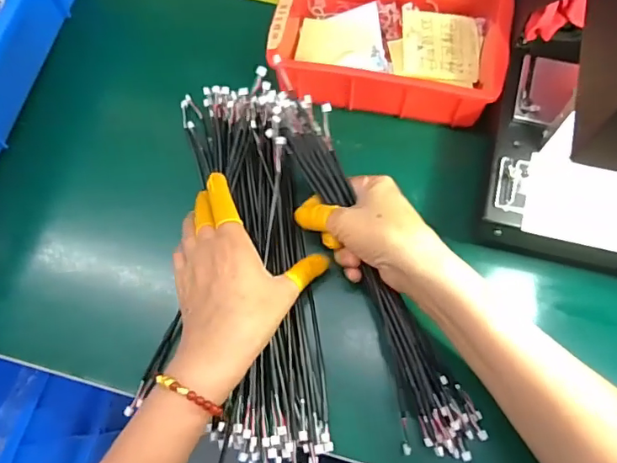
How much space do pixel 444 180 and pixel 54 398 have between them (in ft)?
2.06

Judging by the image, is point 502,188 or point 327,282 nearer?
point 502,188

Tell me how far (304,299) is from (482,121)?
0.22 m

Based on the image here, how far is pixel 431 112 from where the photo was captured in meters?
0.44

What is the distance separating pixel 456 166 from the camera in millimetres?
436

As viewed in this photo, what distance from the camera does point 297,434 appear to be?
0.36 m

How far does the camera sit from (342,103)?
1.500 feet

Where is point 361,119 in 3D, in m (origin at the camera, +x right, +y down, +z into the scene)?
(0.049, -0.104, 0.468)

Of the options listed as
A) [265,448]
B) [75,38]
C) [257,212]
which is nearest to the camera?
[265,448]

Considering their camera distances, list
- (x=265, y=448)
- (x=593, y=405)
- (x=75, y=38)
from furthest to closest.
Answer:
1. (x=75, y=38)
2. (x=265, y=448)
3. (x=593, y=405)

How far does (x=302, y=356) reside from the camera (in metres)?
0.39

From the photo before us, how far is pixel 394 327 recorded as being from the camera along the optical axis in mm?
371

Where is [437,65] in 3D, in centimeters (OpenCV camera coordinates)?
(11.6, -14.9, 45.4)

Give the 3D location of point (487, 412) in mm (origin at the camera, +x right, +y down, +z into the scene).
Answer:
(134, 135, 367)

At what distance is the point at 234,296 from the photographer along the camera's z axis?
346 millimetres

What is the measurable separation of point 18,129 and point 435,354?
442 mm

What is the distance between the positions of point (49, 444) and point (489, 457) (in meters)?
0.63

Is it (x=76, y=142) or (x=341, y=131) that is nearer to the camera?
(x=341, y=131)

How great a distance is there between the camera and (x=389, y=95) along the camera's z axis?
1.428ft

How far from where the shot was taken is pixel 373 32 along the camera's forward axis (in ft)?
1.57

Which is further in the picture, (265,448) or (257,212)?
(257,212)

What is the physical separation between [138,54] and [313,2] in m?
0.21

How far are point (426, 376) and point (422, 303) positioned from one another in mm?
61
